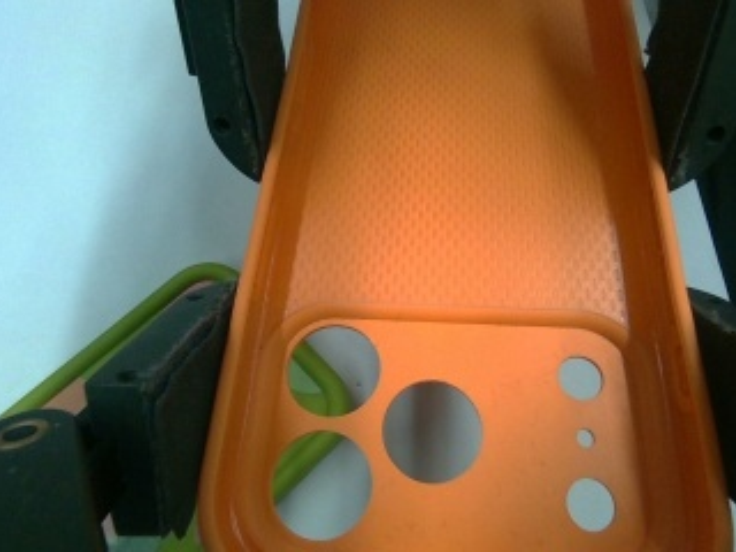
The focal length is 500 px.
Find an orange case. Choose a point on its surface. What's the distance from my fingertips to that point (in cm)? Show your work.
Where the fingertips would meet: pixel (445, 304), depth ~ 11.2 cm
Orange case: pixel (463, 235), depth ~ 8.9 cm
Forward = object depth - fingertip depth = 8.9 - 11.2 = -2.3 cm
Right of the fingertips ~ 0.1 cm
Down from the fingertips ~ -1.4 cm
Distance = sqrt(forward**2 + right**2 + down**2) = sqrt((-2.3)**2 + 0.1**2 + (-1.4)**2) = 2.7 cm
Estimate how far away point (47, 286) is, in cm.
17.4
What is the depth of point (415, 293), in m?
0.085
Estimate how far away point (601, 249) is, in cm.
8.7
